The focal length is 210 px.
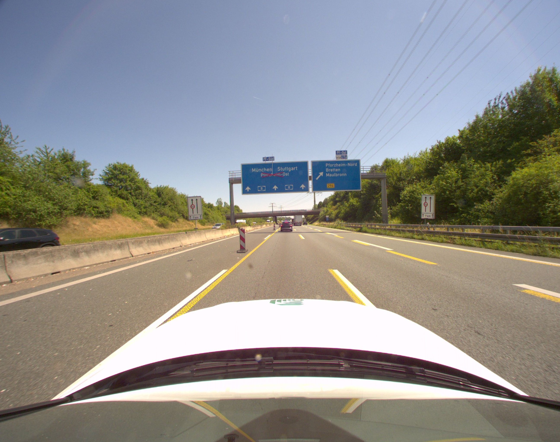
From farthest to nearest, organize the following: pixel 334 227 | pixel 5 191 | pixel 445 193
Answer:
1. pixel 334 227
2. pixel 5 191
3. pixel 445 193

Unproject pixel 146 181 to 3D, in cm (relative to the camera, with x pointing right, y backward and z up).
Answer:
(-3861, -5887, 1072)

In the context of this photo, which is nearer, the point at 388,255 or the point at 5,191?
the point at 388,255

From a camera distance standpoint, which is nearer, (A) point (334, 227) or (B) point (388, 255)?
(B) point (388, 255)

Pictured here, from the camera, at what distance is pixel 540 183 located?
1217cm

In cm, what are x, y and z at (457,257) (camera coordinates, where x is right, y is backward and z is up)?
(692, -833, -149)

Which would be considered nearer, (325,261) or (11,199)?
(325,261)

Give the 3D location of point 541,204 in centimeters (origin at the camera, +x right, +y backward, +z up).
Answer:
(1469, -1196, 84)

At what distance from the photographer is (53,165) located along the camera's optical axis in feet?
109

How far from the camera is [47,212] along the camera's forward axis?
26337 mm

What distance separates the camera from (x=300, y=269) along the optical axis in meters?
6.69

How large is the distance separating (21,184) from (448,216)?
5216cm

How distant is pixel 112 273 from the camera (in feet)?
21.4

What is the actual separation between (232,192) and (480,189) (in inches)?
1035

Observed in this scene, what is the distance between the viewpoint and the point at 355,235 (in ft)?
70.7

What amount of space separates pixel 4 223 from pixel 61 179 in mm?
17303

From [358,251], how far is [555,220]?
11.5m

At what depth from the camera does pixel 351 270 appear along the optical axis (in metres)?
6.39

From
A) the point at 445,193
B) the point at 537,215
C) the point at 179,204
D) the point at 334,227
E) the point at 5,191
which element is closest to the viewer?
the point at 537,215

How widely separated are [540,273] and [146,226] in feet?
184

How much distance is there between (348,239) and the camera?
17.7 m

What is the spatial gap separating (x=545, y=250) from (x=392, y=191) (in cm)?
2732

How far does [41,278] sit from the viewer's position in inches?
243
